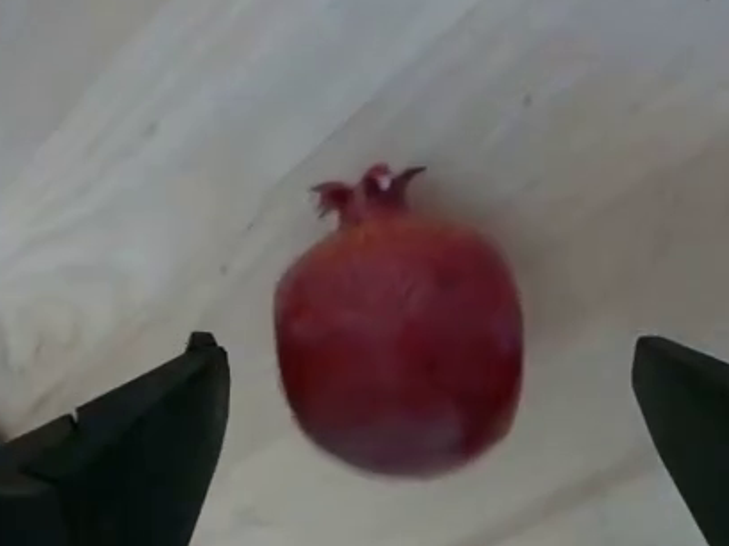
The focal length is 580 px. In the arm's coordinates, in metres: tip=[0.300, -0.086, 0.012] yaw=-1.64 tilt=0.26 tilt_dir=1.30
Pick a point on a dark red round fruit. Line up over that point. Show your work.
Dark red round fruit: pixel (400, 314)
Spot straight below the gripper: (430, 358)
Error right in the picture ≈ -0.002 m
Error up in the picture ≈ 0.016 m
Picture right, in the arm's axes = (cos(yaw), sin(yaw)) = (cos(-1.64), sin(-1.64)) = (-0.069, -0.998)
Picture up, in the arm's axes = (-sin(yaw), cos(yaw)) = (0.998, -0.069)
Move = error right × picture right + error up × picture up = -0.002 × (-0.069, -0.998) + 0.016 × (0.998, -0.069) = (0.016, 0.001) m
Goal = tip + move = (0.300, -0.086) + (0.016, 0.001) = (0.316, -0.085) m
Distance to move = √(0.016² + 0.001²) = 0.016 m
Lined up to begin with (within 0.02 m)? 0.016 < 0.02, so yes
